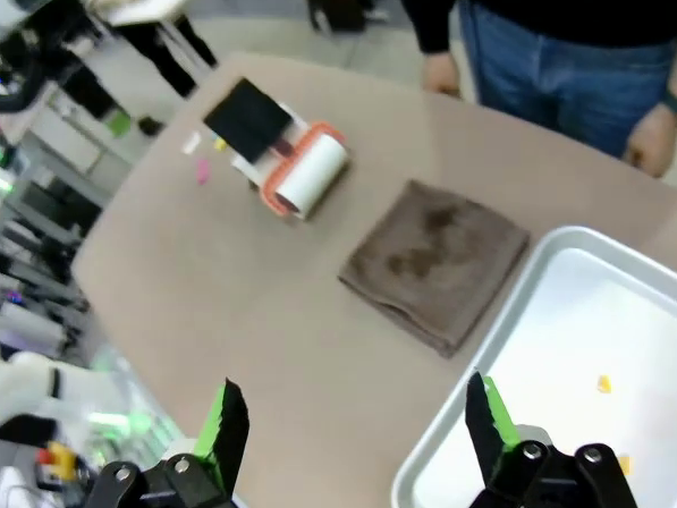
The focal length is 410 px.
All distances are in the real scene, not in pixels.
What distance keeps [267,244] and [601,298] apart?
0.427 meters

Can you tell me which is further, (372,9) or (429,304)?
(372,9)

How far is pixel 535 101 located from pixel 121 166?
8.290 feet

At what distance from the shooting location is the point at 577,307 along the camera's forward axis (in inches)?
14.95

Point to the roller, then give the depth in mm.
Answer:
(288, 155), 522 mm

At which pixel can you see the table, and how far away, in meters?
(227,280), 0.571 meters

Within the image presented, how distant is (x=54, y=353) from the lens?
1.937 m

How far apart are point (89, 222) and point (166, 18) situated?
1272mm

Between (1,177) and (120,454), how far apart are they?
1622mm

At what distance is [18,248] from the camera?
1662mm

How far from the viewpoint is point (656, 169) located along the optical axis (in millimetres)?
466

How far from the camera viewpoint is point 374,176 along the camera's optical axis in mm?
548

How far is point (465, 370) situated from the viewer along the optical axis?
1.324 feet

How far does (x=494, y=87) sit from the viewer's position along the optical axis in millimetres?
634

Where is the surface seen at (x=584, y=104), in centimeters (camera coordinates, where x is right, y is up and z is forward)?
(36.5, 22.4, 51.6)

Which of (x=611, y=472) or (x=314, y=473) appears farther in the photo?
(x=314, y=473)

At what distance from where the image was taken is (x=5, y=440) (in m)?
1.466

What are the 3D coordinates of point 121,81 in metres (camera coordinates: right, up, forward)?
(-1.860, 1.501, 3.033)
